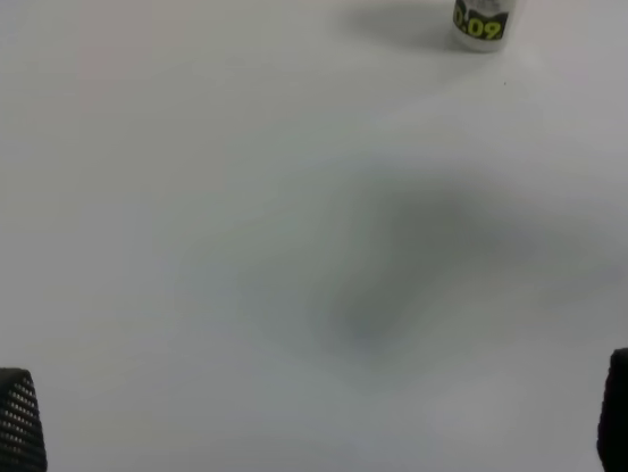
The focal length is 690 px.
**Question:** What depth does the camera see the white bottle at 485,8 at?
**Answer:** Roughly 54.1 centimeters.

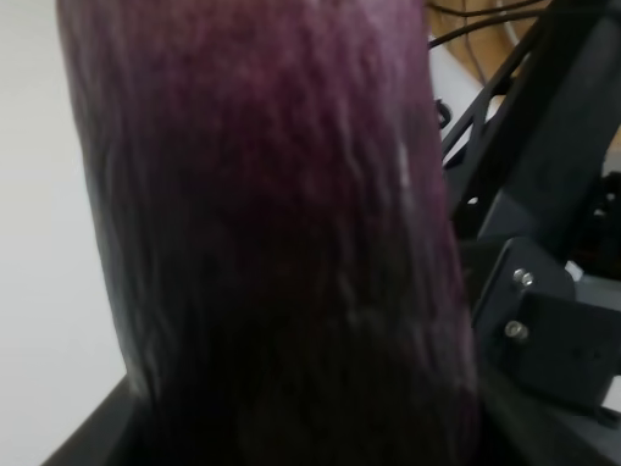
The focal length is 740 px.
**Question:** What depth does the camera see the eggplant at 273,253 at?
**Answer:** Roughly 7.9 centimeters.

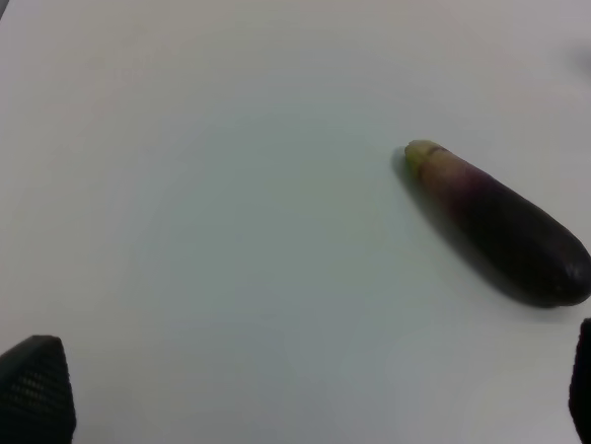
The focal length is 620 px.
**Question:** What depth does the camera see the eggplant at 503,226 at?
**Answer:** Roughly 39.0 centimeters.

